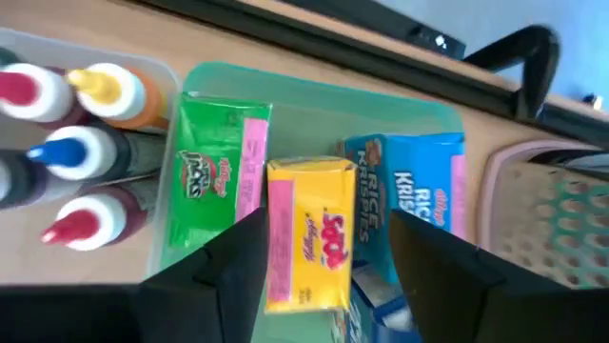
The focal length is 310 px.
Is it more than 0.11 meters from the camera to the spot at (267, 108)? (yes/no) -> yes
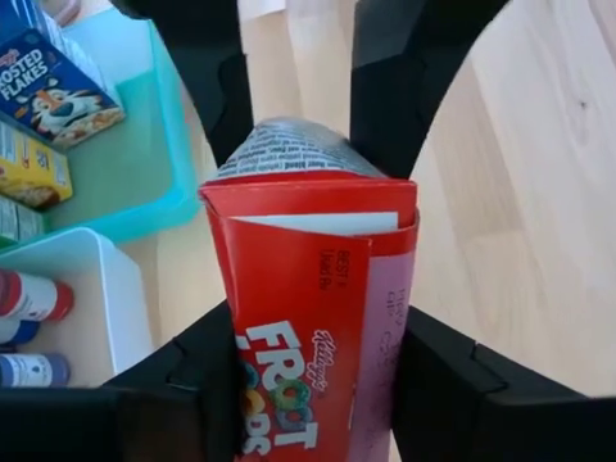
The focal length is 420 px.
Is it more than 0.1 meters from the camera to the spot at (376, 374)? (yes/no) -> no
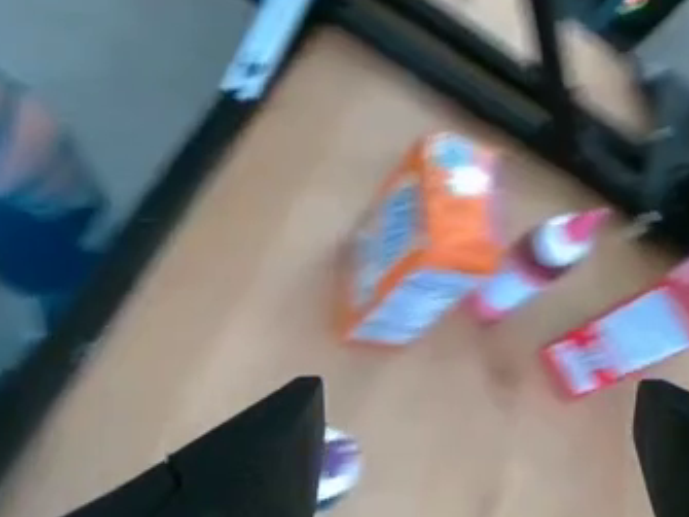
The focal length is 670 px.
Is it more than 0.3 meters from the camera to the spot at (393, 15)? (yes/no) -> yes
